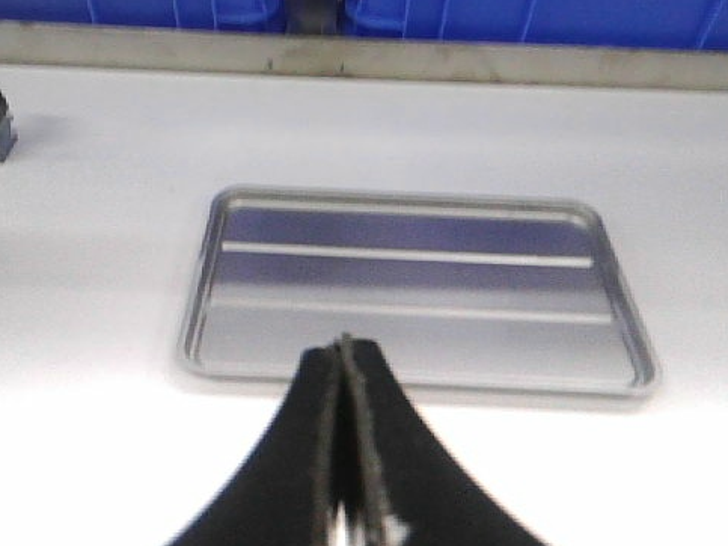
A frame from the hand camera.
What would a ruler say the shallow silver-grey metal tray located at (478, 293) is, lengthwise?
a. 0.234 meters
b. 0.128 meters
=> a
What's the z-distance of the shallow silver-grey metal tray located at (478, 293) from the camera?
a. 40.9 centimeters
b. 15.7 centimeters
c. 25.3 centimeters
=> a
